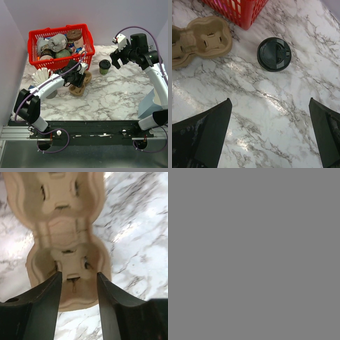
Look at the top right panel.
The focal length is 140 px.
claw tip to the carrier near (194,40) distance: 325 millimeters.
